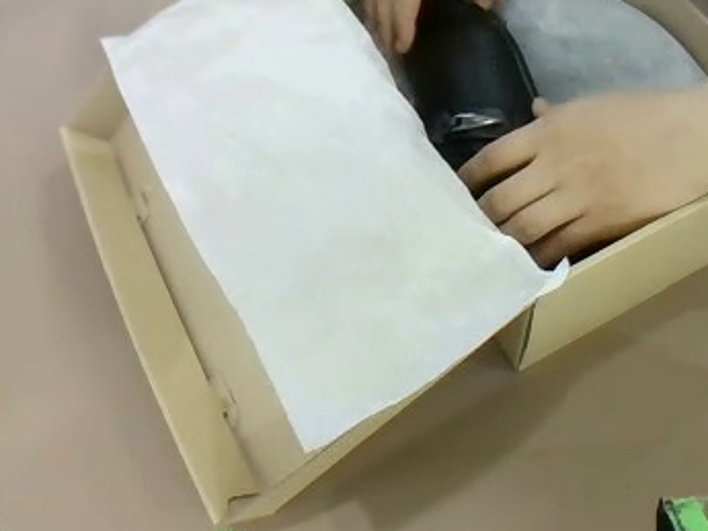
Prompt: Am I right that the box near (181, 337) is closer to the camera than the glossy black shoe near (468, 70), or not?
Response: no

Prompt: Am I right that the spot at pixel (9, 15) is closer to the camera than the spot at pixel (587, 5), or not?
Response: no

Prompt: Am I right that the spot at pixel (165, 292) is closer to the camera than the spot at pixel (680, 491), or not?
Response: no

Prompt: Am I right that the spot at pixel (271, 437) is closer to the camera than the spot at pixel (546, 517), or not?
Response: no

